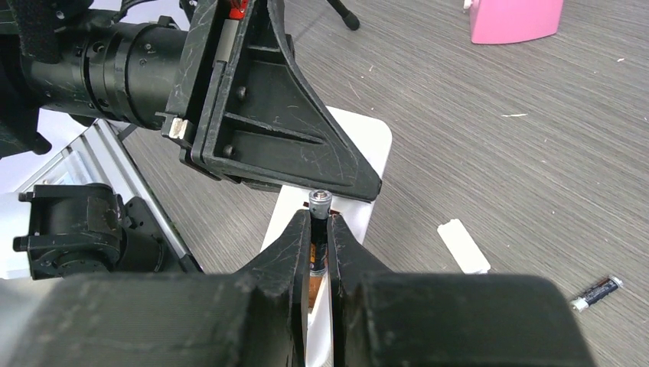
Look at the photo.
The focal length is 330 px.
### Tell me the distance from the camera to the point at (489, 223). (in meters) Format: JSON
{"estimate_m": 0.321}

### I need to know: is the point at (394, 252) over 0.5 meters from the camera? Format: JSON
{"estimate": false}

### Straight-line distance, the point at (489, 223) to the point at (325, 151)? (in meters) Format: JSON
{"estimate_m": 0.232}

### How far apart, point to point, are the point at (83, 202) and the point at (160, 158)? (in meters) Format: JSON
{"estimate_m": 0.191}

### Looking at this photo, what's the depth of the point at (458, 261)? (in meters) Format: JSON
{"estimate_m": 0.314}

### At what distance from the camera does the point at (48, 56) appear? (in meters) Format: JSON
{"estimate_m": 0.167}

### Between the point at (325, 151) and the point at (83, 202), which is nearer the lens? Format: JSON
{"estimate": "point at (325, 151)"}

